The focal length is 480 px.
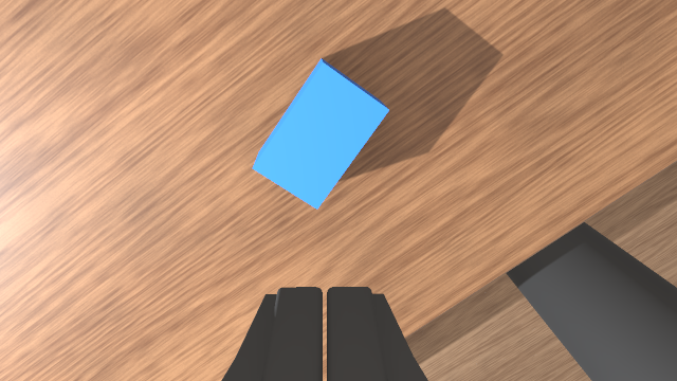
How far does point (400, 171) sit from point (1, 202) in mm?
173

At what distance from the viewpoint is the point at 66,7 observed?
0.18 m

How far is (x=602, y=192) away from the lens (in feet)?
0.73

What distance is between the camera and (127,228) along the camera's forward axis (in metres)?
0.21

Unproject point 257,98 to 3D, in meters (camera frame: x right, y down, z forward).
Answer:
(-0.034, -0.038, 0.200)

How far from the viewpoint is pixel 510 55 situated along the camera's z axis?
20.1 centimetres

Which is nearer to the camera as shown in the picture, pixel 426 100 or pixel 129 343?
pixel 426 100

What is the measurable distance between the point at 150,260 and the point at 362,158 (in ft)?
0.35

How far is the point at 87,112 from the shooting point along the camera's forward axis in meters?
0.20

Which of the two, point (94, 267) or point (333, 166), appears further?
point (94, 267)

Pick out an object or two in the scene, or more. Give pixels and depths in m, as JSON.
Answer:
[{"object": "block", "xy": [319, 134], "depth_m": 0.181}]

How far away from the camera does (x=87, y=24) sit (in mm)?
188

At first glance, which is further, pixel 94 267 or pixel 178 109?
pixel 94 267

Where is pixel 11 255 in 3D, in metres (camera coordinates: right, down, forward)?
(-0.146, 0.029, 0.216)

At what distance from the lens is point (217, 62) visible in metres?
0.20

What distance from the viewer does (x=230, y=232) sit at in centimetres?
21.9

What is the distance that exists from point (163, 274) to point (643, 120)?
0.744ft

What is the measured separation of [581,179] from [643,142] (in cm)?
3.1
